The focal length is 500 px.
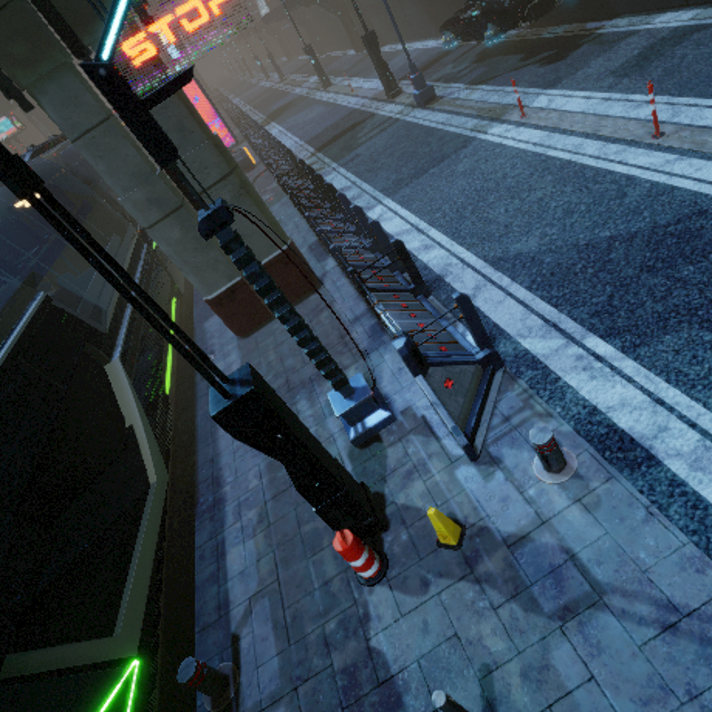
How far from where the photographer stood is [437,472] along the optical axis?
5.91m

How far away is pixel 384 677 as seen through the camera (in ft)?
15.1

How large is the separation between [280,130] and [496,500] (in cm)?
2690

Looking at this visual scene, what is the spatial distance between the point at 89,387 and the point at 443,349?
532cm

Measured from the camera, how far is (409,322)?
729 centimetres

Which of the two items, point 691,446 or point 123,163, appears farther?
point 123,163

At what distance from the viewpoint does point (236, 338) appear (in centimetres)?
1136

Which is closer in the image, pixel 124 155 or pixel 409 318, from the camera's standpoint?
pixel 409 318

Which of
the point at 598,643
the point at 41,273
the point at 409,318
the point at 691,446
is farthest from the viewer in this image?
the point at 41,273

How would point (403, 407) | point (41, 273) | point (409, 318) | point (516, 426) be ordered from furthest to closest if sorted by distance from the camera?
point (41, 273), point (409, 318), point (403, 407), point (516, 426)

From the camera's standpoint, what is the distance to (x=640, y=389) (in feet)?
17.4

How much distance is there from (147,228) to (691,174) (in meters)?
9.31

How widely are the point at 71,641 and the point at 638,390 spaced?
6.53 m

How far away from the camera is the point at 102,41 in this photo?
4.27m

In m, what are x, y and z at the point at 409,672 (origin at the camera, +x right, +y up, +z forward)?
(0.49, -2.86, 4.53)

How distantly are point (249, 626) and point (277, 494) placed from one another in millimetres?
1721

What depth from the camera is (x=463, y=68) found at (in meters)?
18.0

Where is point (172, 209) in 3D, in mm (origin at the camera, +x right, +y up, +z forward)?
(-3414, 2744, 9355)

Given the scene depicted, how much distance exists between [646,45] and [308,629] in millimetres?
14157

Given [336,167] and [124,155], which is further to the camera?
[336,167]

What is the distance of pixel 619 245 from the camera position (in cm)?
706

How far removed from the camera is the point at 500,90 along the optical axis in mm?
14318

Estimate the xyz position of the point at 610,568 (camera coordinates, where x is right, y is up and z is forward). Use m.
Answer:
(2.22, -1.85, 4.26)
